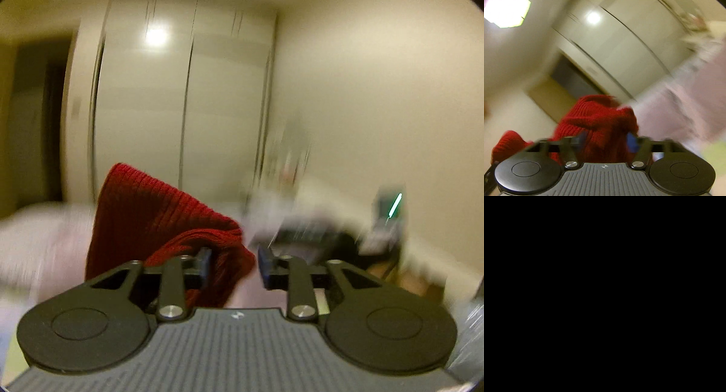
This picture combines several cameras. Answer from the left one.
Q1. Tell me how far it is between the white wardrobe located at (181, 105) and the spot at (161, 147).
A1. Roughly 0.45 meters

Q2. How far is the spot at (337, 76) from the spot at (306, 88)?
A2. Roughly 0.39 meters

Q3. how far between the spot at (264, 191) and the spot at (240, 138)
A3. Roughly 0.63 meters

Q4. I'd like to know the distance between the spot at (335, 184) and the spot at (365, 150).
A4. Roughly 0.35 meters

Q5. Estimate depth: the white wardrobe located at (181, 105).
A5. Roughly 1.98 meters

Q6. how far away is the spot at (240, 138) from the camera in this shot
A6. Roughly 2.27 meters

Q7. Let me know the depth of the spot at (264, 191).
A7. Roughly 2.07 meters

